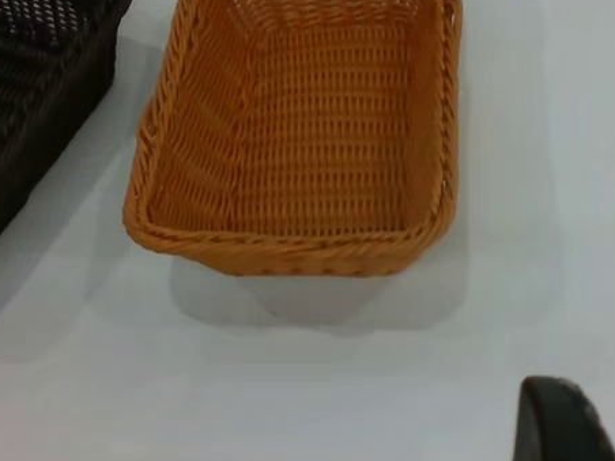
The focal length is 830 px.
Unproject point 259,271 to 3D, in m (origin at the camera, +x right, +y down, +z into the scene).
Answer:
(-0.029, 0.024, 0.496)

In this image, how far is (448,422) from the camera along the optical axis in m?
0.470

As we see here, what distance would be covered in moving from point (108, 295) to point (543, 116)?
317mm

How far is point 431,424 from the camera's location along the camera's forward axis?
470mm

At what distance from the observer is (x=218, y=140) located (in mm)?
558

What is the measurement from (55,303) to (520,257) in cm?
30.0

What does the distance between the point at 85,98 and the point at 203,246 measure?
214 mm

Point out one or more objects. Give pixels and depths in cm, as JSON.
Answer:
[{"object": "brown basket", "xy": [304, 95], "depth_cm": 59.3}]

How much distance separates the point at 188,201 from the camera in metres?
0.511

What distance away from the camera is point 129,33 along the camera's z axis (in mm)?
665

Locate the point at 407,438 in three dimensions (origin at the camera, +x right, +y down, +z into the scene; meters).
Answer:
(0.056, 0.117, 0.468)

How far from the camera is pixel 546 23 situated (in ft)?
1.993

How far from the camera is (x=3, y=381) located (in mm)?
524

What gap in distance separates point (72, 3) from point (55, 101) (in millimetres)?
112

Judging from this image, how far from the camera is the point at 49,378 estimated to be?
52.0cm
